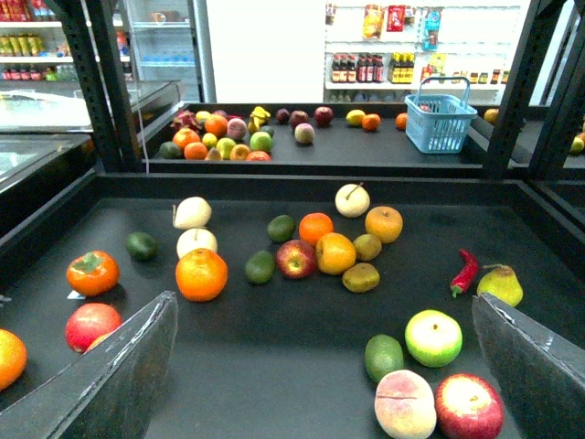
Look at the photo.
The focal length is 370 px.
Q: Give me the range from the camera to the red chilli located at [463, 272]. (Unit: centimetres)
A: Roughly 72.9 cm
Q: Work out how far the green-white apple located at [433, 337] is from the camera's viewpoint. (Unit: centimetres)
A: Roughly 53.8 cm
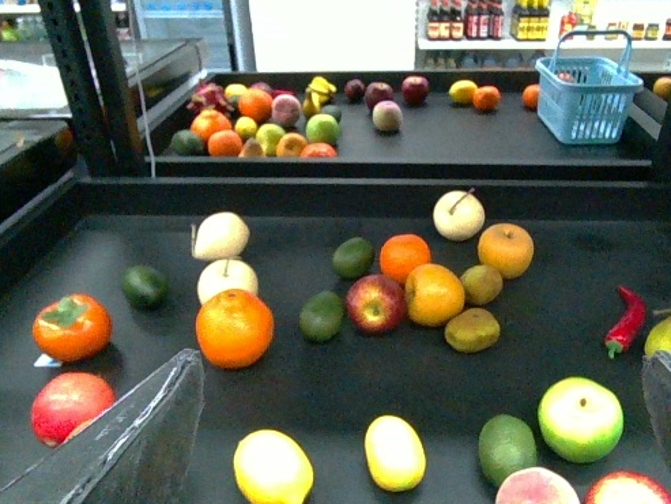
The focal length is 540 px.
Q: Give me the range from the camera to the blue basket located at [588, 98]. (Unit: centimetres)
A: Roughly 135.1 cm
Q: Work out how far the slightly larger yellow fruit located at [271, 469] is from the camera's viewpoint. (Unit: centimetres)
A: Roughly 50.9 cm
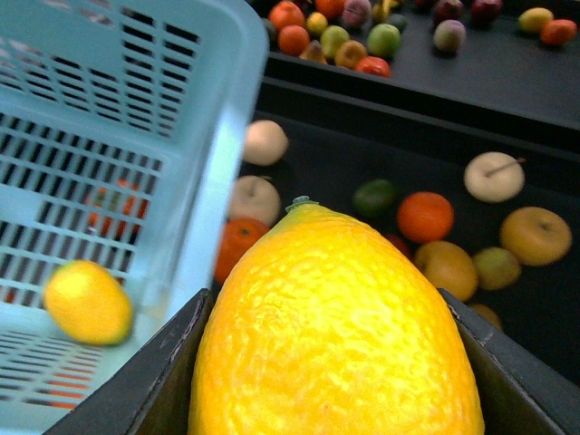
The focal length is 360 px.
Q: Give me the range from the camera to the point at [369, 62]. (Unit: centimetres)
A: Roughly 88.4 cm
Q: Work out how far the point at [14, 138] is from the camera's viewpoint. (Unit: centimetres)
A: Roughly 34.7 cm
